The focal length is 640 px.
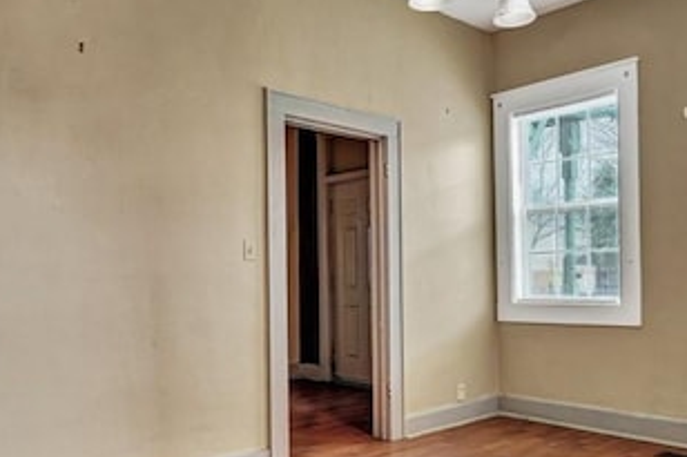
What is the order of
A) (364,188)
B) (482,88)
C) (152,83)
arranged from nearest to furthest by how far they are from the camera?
(152,83), (482,88), (364,188)

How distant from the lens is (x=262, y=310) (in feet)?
12.3

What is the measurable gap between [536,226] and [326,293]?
300cm

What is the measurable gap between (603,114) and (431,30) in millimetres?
1397

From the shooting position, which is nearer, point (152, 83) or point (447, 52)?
point (152, 83)

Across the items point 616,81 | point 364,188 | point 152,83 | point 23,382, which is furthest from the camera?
point 364,188

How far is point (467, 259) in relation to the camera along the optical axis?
4.96 metres

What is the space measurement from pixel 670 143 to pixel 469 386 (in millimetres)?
2258

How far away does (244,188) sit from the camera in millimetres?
3724

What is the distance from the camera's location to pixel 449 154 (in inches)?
193

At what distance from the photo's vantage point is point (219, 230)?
3610 millimetres

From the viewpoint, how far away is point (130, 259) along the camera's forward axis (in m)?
3.28

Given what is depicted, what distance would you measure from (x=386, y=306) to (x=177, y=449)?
1.71 m

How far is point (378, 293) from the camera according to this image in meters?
4.50

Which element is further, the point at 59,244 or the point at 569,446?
the point at 569,446

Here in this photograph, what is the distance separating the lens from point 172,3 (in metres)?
3.54

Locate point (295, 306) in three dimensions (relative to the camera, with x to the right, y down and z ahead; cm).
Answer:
(-53, 94, 762)

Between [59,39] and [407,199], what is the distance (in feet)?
7.74

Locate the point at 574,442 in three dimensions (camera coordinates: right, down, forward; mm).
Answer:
(1546, 1430, 4073)

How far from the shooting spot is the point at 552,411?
15.2 ft

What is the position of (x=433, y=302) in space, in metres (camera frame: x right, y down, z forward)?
(0.68, 0.55, 4.68)

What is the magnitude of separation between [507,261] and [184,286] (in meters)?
2.65
